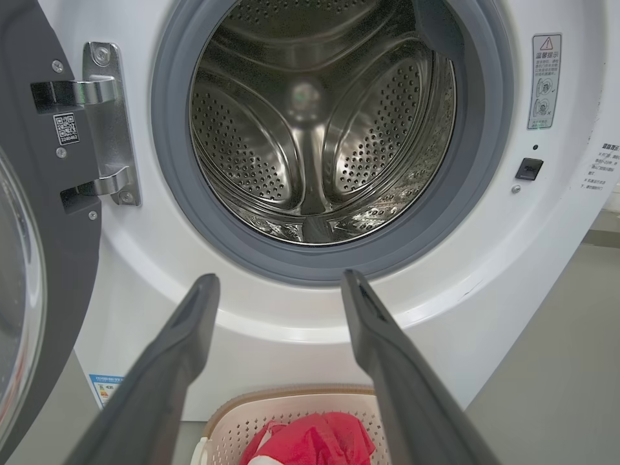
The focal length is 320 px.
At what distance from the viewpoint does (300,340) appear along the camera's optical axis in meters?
0.379

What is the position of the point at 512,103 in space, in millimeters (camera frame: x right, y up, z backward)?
(173, 111, -271)

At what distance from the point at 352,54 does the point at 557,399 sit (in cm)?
70.2

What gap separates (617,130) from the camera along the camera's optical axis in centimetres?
27.8

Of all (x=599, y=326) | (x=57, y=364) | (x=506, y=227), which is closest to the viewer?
(x=57, y=364)

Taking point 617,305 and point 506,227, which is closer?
point 506,227

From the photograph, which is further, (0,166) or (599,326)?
(599,326)

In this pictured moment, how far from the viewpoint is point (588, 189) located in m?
0.307

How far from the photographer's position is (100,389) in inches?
15.63

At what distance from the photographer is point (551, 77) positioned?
262mm

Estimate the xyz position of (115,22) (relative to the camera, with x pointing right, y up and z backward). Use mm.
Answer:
(-133, 145, -199)

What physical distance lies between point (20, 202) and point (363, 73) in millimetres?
476

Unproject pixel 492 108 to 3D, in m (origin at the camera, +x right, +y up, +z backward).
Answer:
(0.154, 0.105, -0.269)

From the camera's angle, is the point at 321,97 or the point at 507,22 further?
the point at 321,97

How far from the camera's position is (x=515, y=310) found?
0.389m

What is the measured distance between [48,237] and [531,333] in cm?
87.8

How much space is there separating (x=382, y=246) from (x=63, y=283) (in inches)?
11.68

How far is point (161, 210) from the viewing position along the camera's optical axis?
28.4 centimetres

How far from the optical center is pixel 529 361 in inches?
25.82

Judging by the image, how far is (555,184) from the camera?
310 millimetres

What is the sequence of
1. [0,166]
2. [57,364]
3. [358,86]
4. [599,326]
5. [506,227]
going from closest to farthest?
[0,166] < [57,364] < [506,227] < [358,86] < [599,326]

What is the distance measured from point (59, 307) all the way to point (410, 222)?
1.095 ft

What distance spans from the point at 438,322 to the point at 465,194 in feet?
0.530
